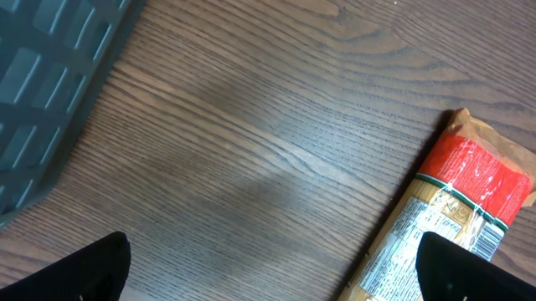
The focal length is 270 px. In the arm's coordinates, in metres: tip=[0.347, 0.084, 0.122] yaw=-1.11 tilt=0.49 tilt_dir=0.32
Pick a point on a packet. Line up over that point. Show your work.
Packet: at (471, 187)
Spot straight below the gripper: (256, 195)
Error right in the picture ~ 0.162 m
Error up in the picture ~ 0.010 m
Picture right, in the arm's axes = (cos(yaw), sin(yaw)) = (cos(-1.11), sin(-1.11)) = (0.445, -0.896)
Picture up, in the arm's axes = (-sin(yaw), cos(yaw)) = (0.896, 0.445)
Move = error right * picture right + error up * picture up = 0.162 * (0.445, -0.896) + 0.010 * (0.896, 0.445) = (0.081, -0.141) m
New position = tip + move = (0.347, 0.084) + (0.081, -0.141) = (0.428, -0.057) m
Distance to move = sqrt(0.081**2 + (-0.141)**2) = 0.163 m
Already lined up (within 0.02 m)? 0.163 >= 0.02, so no
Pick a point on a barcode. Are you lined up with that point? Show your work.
Barcode: at (490, 237)
Spot straight below the gripper: (256, 195)
Error right in the picture ~ 0.179 m
Error up in the picture ~ -0.029 m
Picture right, in the arm's axes = (cos(yaw), sin(yaw)) = (cos(-1.11), sin(-1.11)) = (0.445, -0.896)
Picture up, in the arm's axes = (-sin(yaw), cos(yaw)) = (0.896, 0.445)
Move = error right * picture right + error up * picture up = 0.179 * (0.445, -0.896) + (-0.029) * (0.896, 0.445) = (0.054, -0.173) m
New position = tip + move = (0.347, 0.084) + (0.054, -0.173) = (0.401, -0.089) m
Distance to move = sqrt(0.054**2 + (-0.173)**2) = 0.181 m
Lined up (within 0.02 m)? 0.181 >= 0.02, so no
